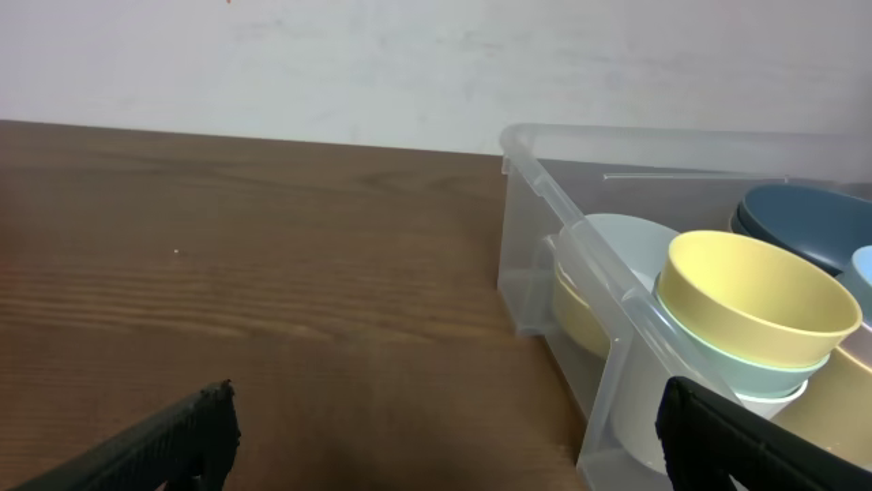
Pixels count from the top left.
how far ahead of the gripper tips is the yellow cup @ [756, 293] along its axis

11.7 cm

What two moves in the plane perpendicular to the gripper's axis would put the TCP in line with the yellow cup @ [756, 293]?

right by 16.0 cm, then down by 4.6 cm

